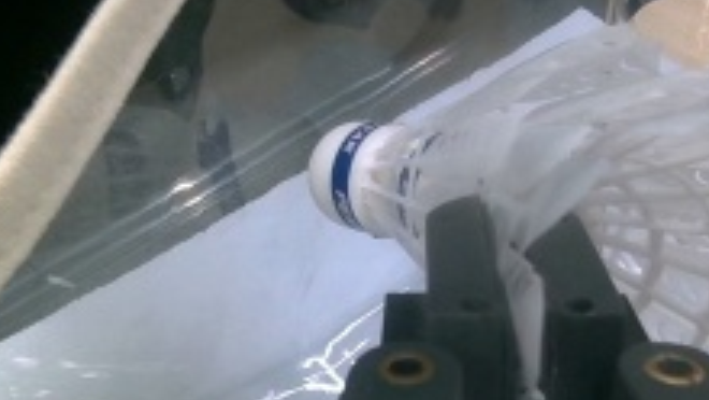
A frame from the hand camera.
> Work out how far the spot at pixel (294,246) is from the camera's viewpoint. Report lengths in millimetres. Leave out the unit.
317
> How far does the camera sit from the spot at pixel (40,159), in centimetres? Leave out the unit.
7.5
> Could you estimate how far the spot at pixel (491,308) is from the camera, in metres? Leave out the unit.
0.079
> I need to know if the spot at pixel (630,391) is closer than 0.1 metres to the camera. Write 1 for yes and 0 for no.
1
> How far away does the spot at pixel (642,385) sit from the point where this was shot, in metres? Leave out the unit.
0.065
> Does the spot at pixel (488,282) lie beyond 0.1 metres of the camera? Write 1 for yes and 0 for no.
0
